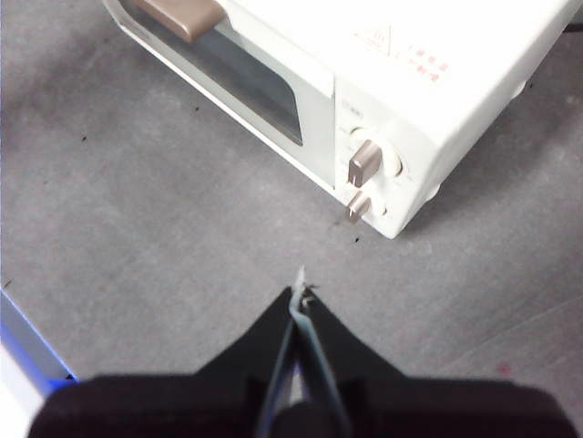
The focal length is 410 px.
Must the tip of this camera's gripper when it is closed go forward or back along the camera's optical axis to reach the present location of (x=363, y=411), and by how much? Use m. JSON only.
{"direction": "back", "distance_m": 0.076}

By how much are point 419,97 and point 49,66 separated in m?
0.444

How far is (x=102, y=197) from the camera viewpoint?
40.8cm

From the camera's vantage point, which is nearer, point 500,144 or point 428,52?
point 428,52

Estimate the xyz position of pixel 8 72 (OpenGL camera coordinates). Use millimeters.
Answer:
(-327, 163, -462)

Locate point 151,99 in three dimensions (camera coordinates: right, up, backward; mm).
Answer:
(-157, 125, -439)

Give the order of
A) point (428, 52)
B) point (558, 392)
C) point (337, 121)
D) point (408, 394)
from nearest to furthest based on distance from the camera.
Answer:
point (408, 394), point (428, 52), point (337, 121), point (558, 392)

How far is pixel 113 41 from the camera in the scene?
465 millimetres

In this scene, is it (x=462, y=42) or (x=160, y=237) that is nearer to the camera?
(x=462, y=42)

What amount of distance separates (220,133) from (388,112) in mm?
258

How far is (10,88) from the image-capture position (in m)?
0.455

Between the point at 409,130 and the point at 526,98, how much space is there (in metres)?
0.285

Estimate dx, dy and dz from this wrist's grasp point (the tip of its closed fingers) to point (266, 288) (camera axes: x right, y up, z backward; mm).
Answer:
(-29, -39, -239)

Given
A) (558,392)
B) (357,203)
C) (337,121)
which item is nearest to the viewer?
(337,121)

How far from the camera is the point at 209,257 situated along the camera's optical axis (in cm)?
38.4

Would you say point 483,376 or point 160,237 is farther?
point 160,237

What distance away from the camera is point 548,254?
1.193 feet

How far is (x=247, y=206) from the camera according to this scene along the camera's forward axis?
1.303 feet

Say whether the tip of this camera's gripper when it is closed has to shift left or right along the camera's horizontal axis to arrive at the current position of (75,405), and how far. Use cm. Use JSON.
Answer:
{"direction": "left", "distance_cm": 2.8}

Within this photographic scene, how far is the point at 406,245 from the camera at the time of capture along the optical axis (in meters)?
0.375

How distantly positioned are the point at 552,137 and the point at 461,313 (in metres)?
0.195

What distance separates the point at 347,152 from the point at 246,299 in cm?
17.4

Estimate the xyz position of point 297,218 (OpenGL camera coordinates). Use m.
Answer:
(-0.001, -0.001, -0.391)

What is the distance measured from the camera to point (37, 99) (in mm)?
448

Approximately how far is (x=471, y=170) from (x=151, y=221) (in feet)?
1.018

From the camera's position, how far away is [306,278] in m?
0.373

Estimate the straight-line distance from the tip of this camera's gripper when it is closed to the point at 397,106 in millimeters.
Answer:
108
